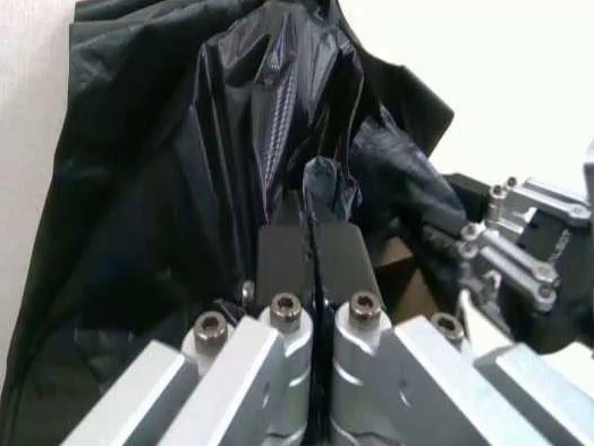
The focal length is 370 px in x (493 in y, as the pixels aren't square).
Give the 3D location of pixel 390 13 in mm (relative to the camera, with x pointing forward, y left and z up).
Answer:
(352, -88, 149)

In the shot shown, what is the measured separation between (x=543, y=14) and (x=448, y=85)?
164 millimetres

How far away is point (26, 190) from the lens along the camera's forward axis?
0.23 m

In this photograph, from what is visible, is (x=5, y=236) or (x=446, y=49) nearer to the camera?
(x=5, y=236)

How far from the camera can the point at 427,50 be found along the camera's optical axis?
0.39 m

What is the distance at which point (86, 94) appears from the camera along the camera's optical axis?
188 millimetres

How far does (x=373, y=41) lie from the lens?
1.150 feet

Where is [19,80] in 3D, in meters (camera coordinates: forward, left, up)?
(0.215, 0.174, 0.067)

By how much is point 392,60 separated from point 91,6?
0.27 m

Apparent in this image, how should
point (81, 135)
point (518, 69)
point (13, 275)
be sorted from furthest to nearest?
point (518, 69) → point (13, 275) → point (81, 135)

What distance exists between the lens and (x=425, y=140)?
321 mm

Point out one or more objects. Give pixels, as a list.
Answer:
- garbage bag (277, 85)

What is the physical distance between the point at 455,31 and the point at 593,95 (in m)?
0.34

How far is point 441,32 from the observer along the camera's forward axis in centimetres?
39.2

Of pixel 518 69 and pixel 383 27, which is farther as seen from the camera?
pixel 518 69

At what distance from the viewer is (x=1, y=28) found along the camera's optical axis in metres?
0.20

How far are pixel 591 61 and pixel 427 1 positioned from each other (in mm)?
352

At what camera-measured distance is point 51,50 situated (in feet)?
0.72
